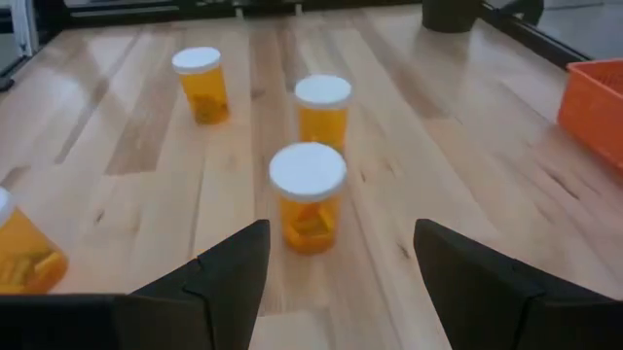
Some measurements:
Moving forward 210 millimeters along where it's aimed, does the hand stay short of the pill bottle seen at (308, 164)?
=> nope
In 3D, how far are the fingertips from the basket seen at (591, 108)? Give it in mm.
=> approx 297 millimeters
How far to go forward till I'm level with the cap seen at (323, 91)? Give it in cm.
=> About 16.0 centimeters.
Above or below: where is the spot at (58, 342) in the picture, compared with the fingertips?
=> The spot at (58, 342) appears below the fingertips in the picture.
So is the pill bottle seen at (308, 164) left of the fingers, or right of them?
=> The answer is left.
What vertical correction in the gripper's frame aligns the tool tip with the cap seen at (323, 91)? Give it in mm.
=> It's 31 millimeters up.
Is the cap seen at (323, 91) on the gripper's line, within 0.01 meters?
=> nope
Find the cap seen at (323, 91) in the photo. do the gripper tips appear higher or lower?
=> The gripper tips are lower in the photo.
